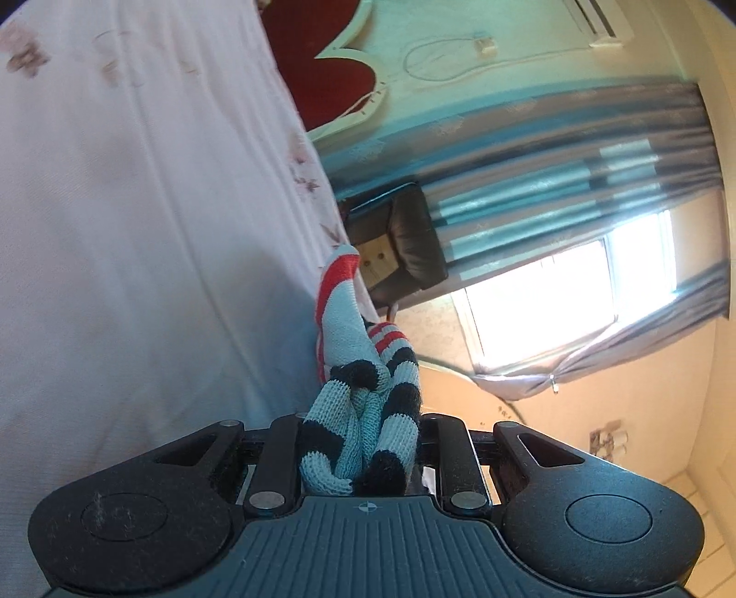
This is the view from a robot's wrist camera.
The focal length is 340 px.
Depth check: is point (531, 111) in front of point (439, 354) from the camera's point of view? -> yes
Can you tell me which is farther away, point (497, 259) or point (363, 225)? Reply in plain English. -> Point (497, 259) is farther.
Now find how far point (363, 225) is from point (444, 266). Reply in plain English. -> Approximately 0.41 m.
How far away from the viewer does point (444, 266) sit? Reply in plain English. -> Close to 1.43 m.
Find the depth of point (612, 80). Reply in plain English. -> That's 1.07 m.
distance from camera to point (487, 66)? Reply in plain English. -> It's 1.20 m away.
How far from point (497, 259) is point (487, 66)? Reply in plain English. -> Roughly 0.93 m.
